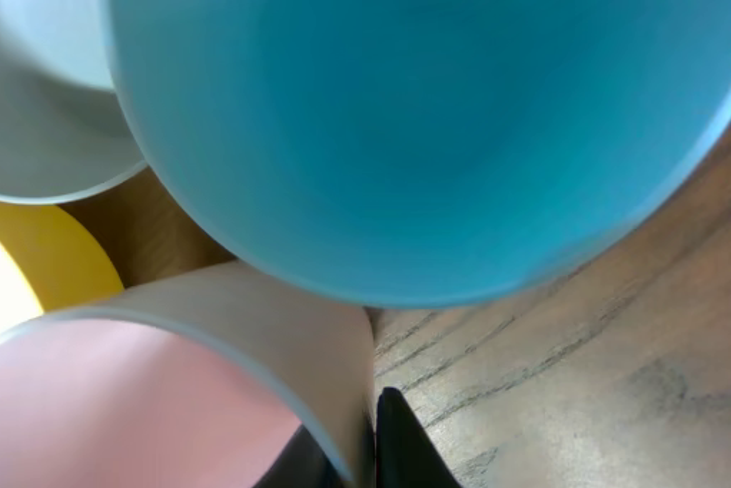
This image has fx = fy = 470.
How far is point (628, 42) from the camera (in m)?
0.070
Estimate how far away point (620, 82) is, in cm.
6.9
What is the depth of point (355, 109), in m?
0.128
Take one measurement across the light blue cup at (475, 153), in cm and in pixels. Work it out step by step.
Physical size ~ 6.5 cm
Edge pixels: (145, 153), (705, 153)
Size in the image = 705 - 145 = 560 px
